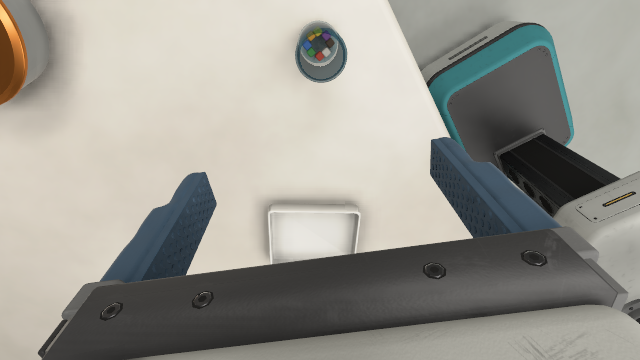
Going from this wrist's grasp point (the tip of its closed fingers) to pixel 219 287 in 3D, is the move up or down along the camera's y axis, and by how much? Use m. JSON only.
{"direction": "down", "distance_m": 0.028}

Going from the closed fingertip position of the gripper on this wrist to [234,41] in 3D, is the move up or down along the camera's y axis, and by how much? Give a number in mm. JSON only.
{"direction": "up", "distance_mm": 185}

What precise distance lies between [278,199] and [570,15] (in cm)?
136.3

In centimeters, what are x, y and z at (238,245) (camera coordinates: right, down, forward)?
(-15.5, 12.4, 61.8)

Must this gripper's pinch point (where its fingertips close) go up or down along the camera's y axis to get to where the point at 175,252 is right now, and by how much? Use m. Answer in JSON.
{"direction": "down", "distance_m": 0.031}

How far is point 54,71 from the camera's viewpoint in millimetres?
455

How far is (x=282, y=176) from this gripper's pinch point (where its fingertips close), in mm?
389

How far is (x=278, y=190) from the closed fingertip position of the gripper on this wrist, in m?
0.40

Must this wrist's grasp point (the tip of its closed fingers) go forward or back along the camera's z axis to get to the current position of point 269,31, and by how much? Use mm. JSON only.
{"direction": "forward", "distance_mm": 275}

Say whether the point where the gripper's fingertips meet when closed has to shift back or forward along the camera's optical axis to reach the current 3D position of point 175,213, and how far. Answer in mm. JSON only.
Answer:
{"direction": "back", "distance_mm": 34}

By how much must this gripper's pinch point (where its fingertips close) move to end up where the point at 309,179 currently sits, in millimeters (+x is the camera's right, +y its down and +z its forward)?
(-17, 3, 389)

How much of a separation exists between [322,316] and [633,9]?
1.77 metres

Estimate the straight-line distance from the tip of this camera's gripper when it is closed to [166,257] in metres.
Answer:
0.08

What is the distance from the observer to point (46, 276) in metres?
0.64

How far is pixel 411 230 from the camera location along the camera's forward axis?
2.012 feet

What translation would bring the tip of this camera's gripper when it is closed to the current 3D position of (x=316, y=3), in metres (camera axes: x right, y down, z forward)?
(-0.004, -0.226, 0.260)

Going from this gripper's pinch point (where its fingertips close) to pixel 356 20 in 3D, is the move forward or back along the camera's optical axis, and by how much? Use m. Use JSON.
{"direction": "forward", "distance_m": 0.272}

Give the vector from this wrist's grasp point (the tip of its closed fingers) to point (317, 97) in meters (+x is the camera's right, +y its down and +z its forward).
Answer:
(-0.003, -0.119, 0.321)

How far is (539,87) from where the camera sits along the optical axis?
3.522 ft

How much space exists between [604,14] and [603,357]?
1.68m
